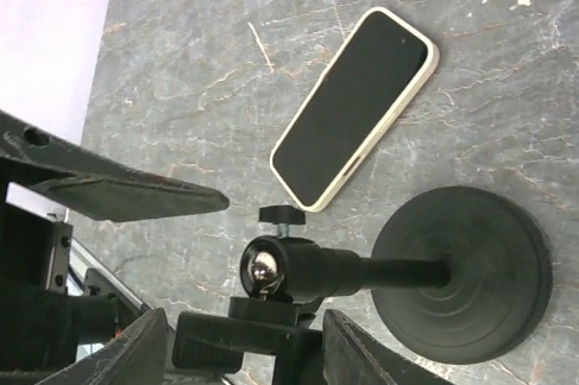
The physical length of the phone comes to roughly 151 mm.
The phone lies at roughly 329 mm from the camera.
